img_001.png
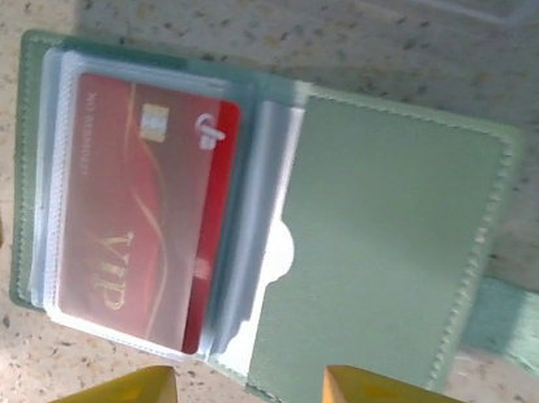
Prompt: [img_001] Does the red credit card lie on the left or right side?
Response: left

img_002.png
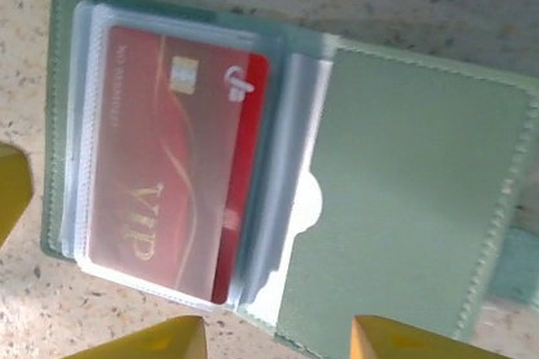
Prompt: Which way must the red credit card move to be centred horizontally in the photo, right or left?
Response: right

